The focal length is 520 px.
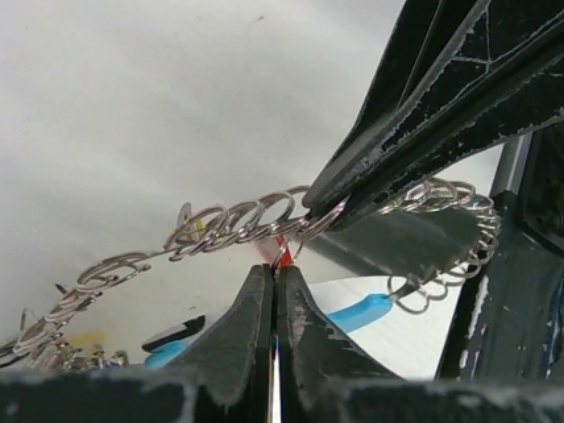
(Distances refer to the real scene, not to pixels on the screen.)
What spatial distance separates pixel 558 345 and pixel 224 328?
1.050ft

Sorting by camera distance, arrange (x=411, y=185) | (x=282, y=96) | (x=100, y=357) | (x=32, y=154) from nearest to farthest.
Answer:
(x=411, y=185), (x=100, y=357), (x=32, y=154), (x=282, y=96)

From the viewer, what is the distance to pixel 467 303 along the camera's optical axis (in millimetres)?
332

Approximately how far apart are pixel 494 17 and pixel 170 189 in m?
0.206

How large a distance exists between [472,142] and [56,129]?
22.2 centimetres

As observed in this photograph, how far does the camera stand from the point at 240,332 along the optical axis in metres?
0.094

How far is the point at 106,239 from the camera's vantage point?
10.13 inches

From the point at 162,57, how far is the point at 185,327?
0.528ft

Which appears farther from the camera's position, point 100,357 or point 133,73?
point 133,73

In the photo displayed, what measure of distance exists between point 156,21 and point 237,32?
0.175 feet

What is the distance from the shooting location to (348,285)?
29.7 cm

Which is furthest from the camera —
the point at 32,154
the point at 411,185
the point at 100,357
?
the point at 32,154

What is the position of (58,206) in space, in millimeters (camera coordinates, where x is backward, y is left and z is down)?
(-254, 111, -3)

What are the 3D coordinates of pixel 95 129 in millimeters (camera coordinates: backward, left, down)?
(-276, 100, -44)

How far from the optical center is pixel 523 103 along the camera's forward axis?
11.0 cm

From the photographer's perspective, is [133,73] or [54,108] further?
[133,73]

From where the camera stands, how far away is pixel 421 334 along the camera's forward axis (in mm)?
308

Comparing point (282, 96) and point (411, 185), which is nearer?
point (411, 185)

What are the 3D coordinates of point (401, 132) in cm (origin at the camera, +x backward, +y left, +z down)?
(-12.1, -2.8, -1.9)

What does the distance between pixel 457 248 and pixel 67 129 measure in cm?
20.5

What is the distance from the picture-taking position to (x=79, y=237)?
0.252 metres

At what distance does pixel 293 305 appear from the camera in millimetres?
109

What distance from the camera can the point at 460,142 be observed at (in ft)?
0.388
